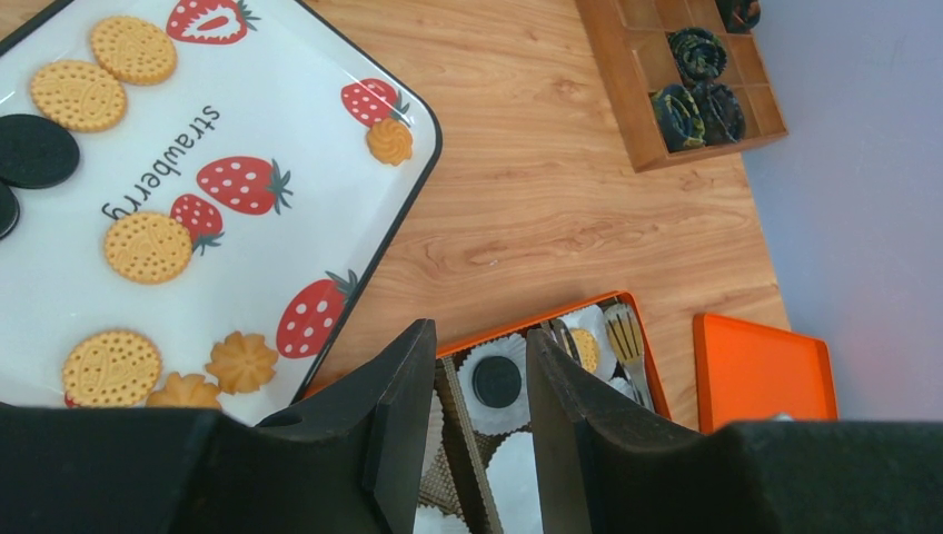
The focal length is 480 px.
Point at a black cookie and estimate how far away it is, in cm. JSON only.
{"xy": [37, 144], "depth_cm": 29.1}
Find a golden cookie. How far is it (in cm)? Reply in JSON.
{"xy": [77, 94], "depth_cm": 30.7}
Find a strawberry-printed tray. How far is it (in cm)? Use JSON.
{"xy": [234, 152], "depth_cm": 35.9}
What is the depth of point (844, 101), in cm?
69.8
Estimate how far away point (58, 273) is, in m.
0.29
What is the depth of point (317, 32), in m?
0.41
